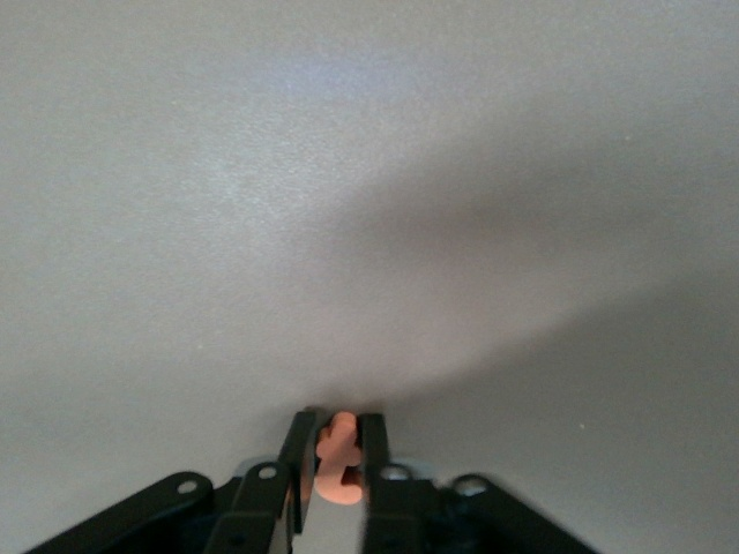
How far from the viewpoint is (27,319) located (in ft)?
0.543

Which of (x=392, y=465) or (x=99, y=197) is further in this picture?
(x=99, y=197)

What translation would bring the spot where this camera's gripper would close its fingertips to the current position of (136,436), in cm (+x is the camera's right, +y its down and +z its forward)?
(-7.9, 0.1, 0.6)

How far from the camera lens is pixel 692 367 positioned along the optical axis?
0.140 m

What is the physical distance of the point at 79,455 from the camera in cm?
17.5

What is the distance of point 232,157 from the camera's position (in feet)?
0.474

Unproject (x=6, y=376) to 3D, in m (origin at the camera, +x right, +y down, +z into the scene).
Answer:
(-0.142, 0.038, 0.171)

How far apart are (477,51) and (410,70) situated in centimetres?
2.0

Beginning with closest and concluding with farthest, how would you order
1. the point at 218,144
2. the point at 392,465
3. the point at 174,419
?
the point at 392,465
the point at 218,144
the point at 174,419

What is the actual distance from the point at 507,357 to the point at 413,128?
0.079 meters

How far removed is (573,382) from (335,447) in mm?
81

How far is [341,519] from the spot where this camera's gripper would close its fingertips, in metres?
0.030

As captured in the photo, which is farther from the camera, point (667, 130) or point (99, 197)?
point (99, 197)

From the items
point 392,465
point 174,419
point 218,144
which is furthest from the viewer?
point 174,419

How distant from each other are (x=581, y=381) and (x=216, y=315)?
0.125m

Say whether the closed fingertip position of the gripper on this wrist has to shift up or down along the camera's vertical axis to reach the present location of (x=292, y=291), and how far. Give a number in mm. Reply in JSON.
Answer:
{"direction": "up", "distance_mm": 56}

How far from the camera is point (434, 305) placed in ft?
0.479

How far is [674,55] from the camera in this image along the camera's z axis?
0.406 feet

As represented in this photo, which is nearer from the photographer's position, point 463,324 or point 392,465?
point 392,465

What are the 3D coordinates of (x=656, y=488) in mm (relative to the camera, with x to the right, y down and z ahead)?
(96, 71, 149)

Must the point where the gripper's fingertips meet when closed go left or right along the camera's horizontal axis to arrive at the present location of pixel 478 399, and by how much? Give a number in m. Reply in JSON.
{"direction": "right", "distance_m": 0.047}

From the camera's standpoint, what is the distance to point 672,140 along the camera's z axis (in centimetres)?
12.8

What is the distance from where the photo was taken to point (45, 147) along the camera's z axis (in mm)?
151

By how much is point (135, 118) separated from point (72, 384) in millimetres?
103

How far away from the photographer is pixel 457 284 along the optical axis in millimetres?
144

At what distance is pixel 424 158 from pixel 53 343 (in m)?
0.152

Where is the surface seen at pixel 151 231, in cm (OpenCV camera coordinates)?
(-7.6, -1.6, 15.3)
